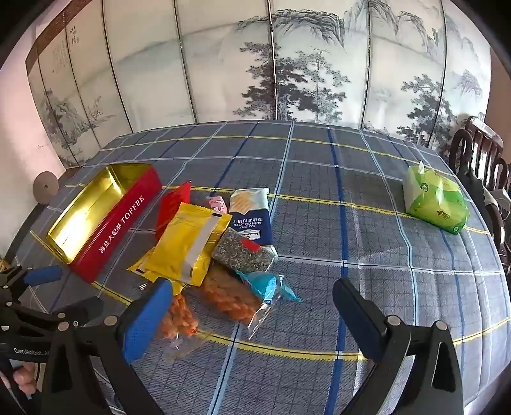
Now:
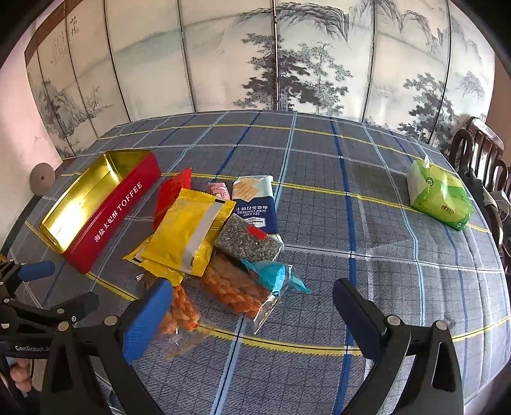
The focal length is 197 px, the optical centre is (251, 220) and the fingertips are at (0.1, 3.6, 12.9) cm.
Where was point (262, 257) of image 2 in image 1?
[255, 268]
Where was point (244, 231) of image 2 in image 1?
[238, 243]
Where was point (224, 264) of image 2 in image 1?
[221, 275]
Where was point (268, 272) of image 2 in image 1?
[260, 283]
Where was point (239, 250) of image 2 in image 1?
[234, 261]
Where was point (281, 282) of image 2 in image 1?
[272, 291]
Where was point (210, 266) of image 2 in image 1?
[208, 277]
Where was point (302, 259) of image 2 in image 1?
[295, 269]
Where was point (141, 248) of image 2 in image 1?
[143, 260]
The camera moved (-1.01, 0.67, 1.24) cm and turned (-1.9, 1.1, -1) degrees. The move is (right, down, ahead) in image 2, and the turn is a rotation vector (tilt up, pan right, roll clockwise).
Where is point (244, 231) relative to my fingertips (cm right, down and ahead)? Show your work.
Same point in image 1: (238, 243)
Lens distortion: small
Without the rotation = (238, 243) rotated by (1.9, -1.1, 1) degrees = (234, 236)
Shift in x = 234 - 244 = -10 px
Pixels from centre = 234 - 251 = -17 px
Depth = (focal length * move right - pixels from centre * move ahead) / shift = (197 * (-1.01) - (-17) * 1.24) / (-10) = (-198.97 - (-21.08)) / (-10) = -177.89 / (-10) = 17.8 cm
Right of the camera = (x - centre x) * depth / focal length = (244 - 251) * 17.8 / 197 = -0.6 cm
Down from the camera = (y - centre y) * depth / focal length = (231 - 220) * 17.8 / 197 = 1.0 cm
From the fingertips = (right, down, depth) - fingertips = (-0.6, 1.0, 17.8) - (0.1, 3.6, 12.9) = (-0.7, -2.6, 4.9) cm
Is that point where the fingertips would close? no
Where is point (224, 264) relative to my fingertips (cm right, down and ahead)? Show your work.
Same point in image 1: (221, 275)
Lens distortion: small
Without the rotation = (221, 275) rotated by (1.9, -1.1, 1) degrees = (216, 268)
Shift in x = 216 - 224 = -8 px, too small to triangulate
Depth by eye ~ 19.0 cm
Right of the camera = (x - centre x) * depth / focal length = (224 - 251) * 19.0 / 197 = -2.6 cm
Down from the camera = (y - centre y) * depth / focal length = (264 - 220) * 19.0 / 197 = 4.2 cm
From the fingertips = (right, down, depth) - fingertips = (-2.6, 4.2, 19.0) - (0.1, 3.6, 12.9) = (-2.7, 0.6, 6.1) cm
Is that point where the fingertips would close? no
